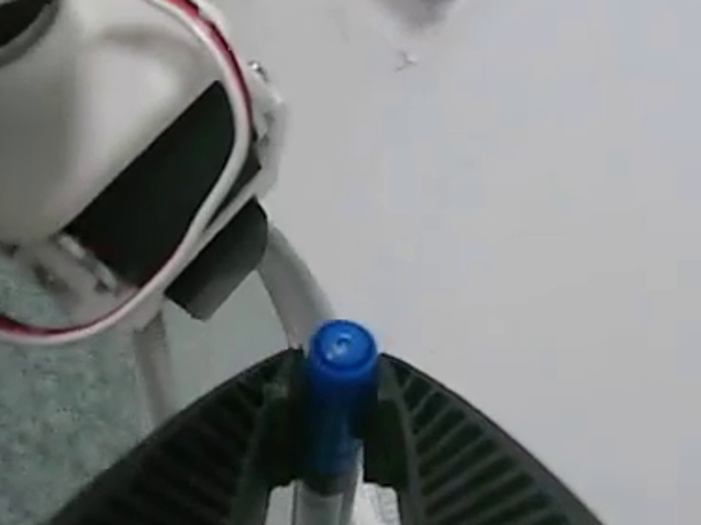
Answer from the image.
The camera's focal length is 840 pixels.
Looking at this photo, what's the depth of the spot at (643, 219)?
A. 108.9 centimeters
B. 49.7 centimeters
B.
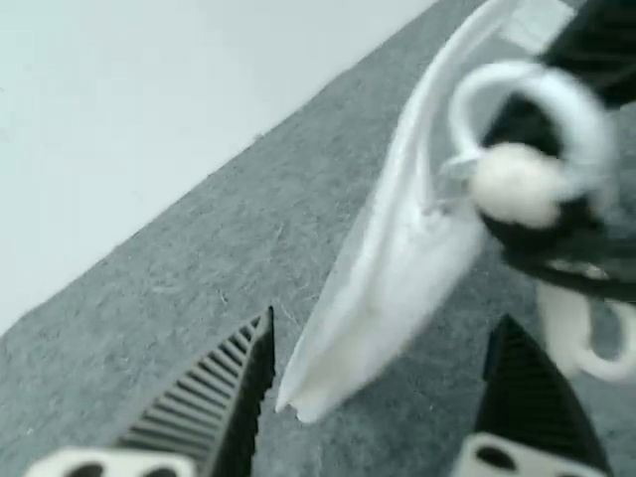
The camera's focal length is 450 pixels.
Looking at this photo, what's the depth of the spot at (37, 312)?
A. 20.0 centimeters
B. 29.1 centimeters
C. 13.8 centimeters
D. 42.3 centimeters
D.
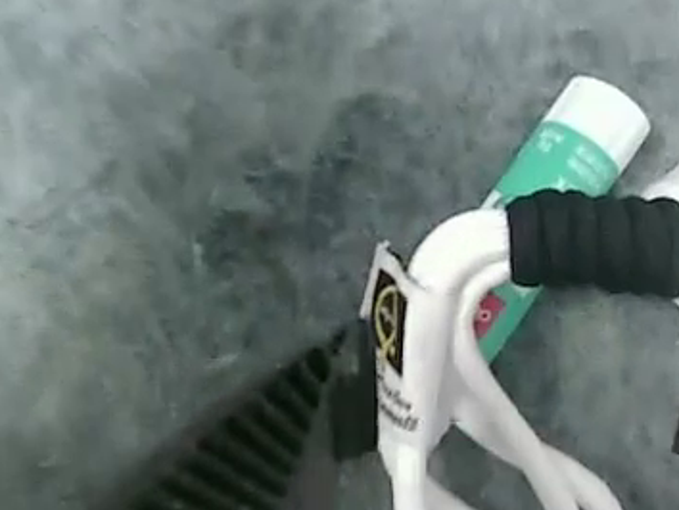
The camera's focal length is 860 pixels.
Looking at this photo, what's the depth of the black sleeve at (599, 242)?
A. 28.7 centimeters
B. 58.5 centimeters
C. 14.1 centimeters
C.
